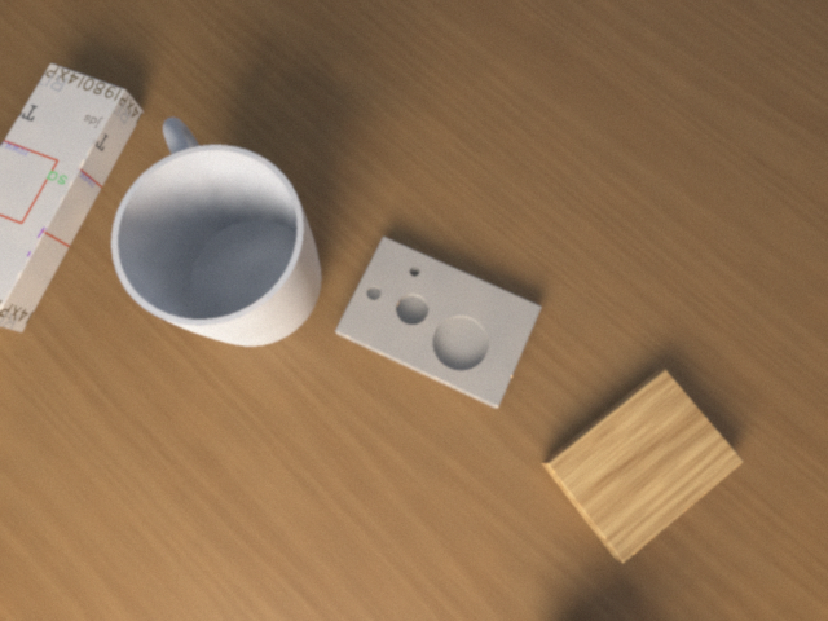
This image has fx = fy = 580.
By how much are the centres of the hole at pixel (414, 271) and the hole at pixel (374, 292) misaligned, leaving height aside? 1 inch
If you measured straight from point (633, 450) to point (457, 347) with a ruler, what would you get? 4 inches
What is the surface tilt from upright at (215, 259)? 90°
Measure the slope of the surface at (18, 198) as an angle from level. 0°
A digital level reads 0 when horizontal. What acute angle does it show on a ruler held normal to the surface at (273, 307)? 1°
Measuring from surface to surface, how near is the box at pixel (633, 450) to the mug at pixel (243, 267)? 6 inches
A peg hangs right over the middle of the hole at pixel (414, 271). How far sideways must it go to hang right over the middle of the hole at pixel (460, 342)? 2 inches
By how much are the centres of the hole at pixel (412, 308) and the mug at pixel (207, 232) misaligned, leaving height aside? 4 inches
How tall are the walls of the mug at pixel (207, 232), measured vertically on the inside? 3 inches
